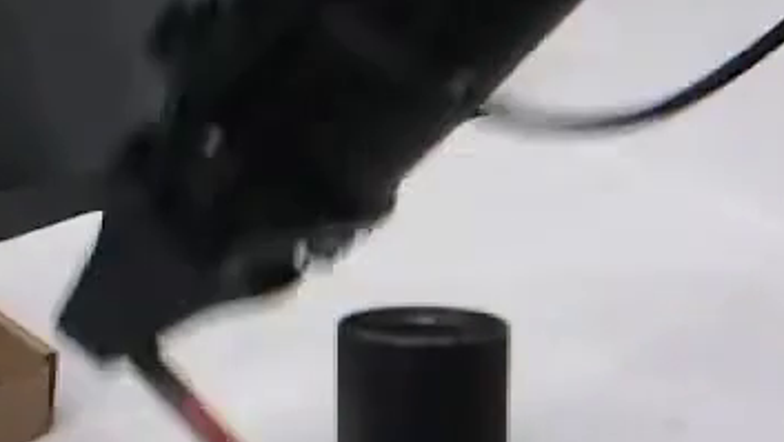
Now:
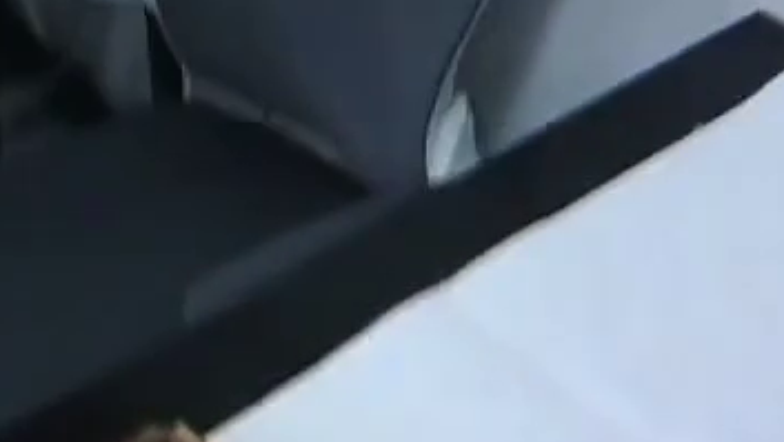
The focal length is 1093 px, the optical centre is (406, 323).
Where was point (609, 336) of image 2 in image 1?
hidden
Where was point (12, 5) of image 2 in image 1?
out of view
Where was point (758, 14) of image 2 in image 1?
hidden
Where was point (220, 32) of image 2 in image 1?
[0, 129]
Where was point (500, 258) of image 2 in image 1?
hidden
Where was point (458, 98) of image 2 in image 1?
hidden
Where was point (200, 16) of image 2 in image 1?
out of view
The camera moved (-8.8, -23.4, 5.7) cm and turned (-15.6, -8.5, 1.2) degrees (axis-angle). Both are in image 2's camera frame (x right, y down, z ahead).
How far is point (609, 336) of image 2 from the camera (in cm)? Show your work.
In image 1: hidden, so can't triangulate
Estimated depth ≈ 57.8 cm
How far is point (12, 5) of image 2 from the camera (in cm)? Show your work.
In image 1: out of view, so can't triangulate
Estimated depth ≈ 192.3 cm
